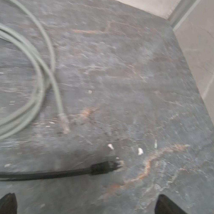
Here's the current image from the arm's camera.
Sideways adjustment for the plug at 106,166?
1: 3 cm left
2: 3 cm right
2
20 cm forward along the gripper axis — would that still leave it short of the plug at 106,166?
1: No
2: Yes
1
